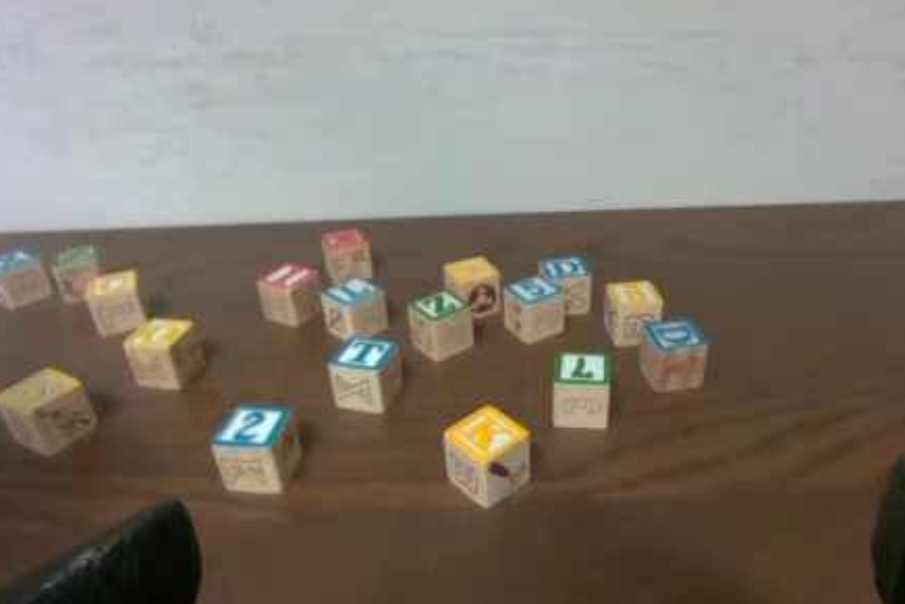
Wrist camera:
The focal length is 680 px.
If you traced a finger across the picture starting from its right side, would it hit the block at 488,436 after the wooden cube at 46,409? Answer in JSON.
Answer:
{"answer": "no"}
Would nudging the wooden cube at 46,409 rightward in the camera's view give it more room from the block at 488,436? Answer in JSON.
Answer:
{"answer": "no"}
